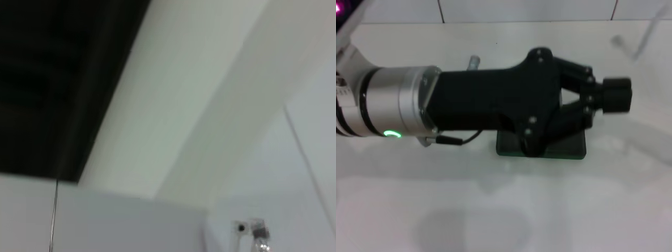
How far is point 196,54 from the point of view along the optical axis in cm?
204.8

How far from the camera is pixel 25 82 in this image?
3.504 meters

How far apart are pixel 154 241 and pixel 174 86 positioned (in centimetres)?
120.9

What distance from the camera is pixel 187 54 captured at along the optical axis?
7.078ft

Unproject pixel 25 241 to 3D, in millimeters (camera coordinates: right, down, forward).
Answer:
(-297, 240, 1007)

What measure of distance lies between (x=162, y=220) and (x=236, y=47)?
77.5 centimetres

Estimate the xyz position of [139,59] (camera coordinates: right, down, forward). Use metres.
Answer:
(-0.169, -0.396, 2.932)

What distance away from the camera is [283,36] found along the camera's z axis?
57.09 inches

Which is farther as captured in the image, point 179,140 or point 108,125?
point 108,125

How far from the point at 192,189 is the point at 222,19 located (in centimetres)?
64.5

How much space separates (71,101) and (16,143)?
644 mm

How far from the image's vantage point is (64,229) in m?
1.056

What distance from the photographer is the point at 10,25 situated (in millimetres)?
3164

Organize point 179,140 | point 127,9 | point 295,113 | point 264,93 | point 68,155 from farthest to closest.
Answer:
point 68,155, point 127,9, point 179,140, point 264,93, point 295,113

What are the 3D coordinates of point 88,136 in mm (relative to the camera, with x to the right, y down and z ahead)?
(-634, 84, 3886)

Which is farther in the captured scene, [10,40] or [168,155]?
[10,40]

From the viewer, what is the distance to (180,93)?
2.140 metres

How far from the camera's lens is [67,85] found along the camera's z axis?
3569mm

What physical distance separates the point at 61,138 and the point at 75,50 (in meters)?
0.832

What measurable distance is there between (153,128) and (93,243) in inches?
54.07

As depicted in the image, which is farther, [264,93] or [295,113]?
[264,93]

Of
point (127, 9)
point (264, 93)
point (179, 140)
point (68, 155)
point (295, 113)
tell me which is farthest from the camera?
point (68, 155)

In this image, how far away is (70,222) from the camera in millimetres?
1073
